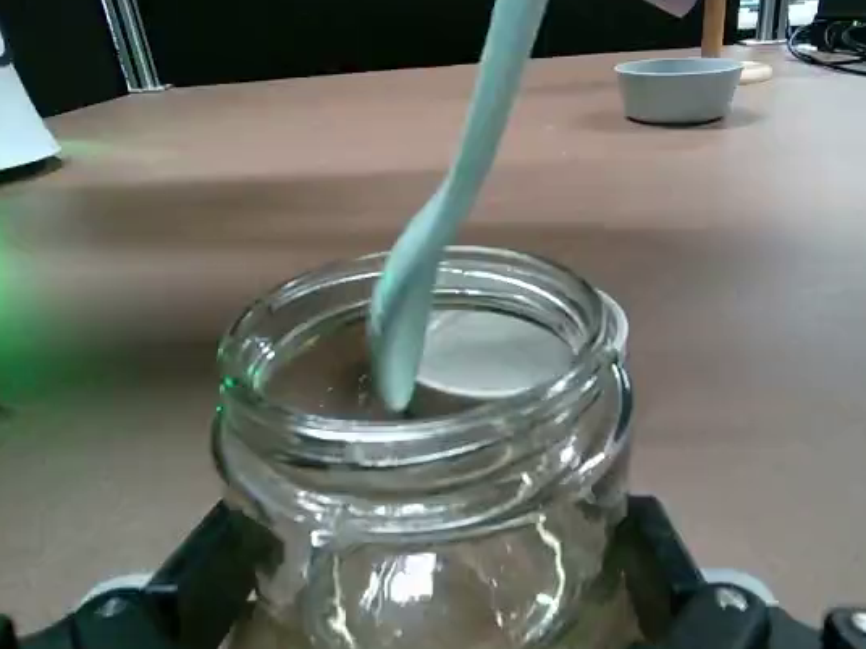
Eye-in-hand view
Input: What's the left-right separation from the fingertips to the spoon?
Output: left 1.1 cm
Input: Need the left-right offset of the jar wrt the fingertips.
Output: right 0.3 cm
Input: how far till the fingertips are even with the spoon
Output: ~1.0 cm
Input: In this camera frame, is the spoon above or below where the gripper is pointing, i.e. should it move up or down?
Output: up
